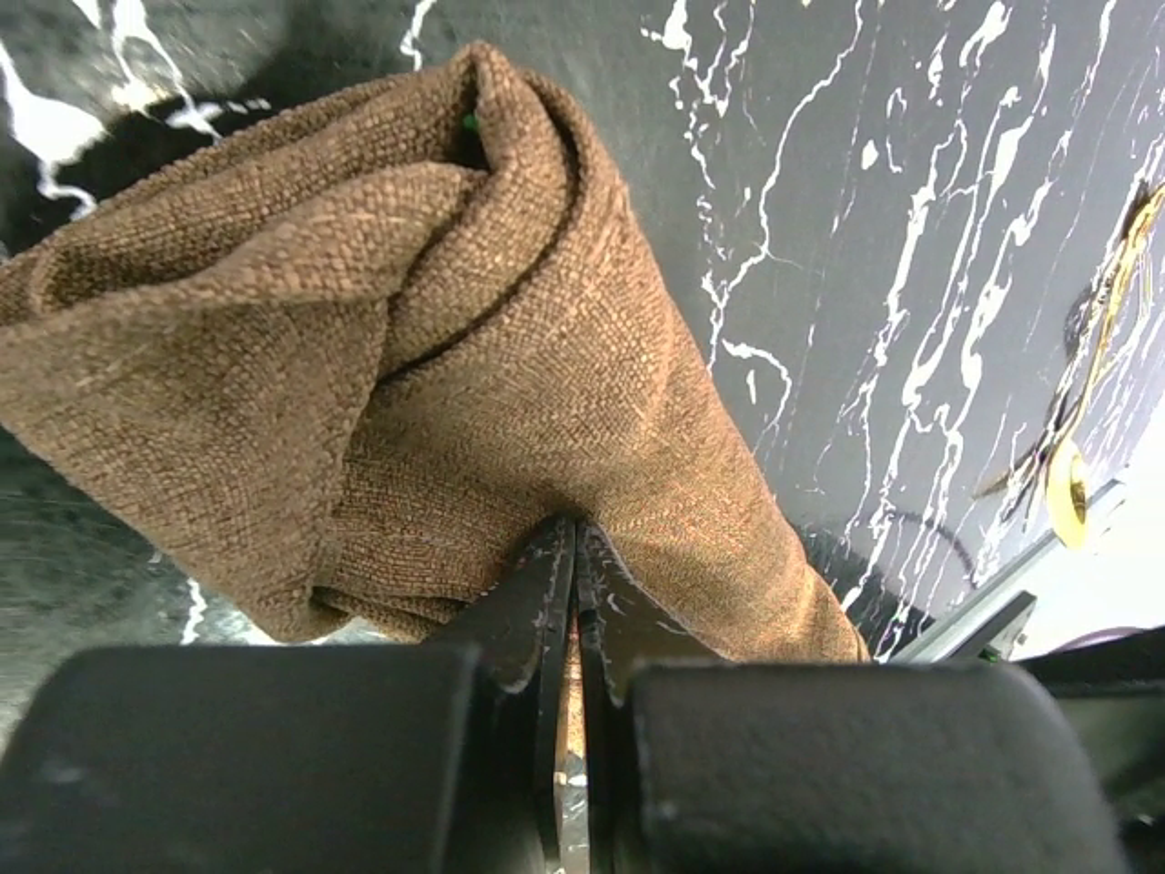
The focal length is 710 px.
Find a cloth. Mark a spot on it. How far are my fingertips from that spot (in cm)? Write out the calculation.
Where the fingertips would meet: pixel (576, 536), depth ~ 14.9 cm
Cloth: pixel (377, 335), depth ~ 9.0 cm
Forward = object depth - fingertip depth = 9.0 - 14.9 = -5.9 cm
Right of the fingertips ~ -2.4 cm
Down from the fingertips ~ -3.3 cm
Total distance = sqrt(forward**2 + right**2 + down**2) = sqrt((-5.9)**2 + (-2.4)**2 + (-3.3)**2) = 7.2 cm
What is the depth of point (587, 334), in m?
0.103
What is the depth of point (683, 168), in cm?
14.1
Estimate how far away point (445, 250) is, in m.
0.087
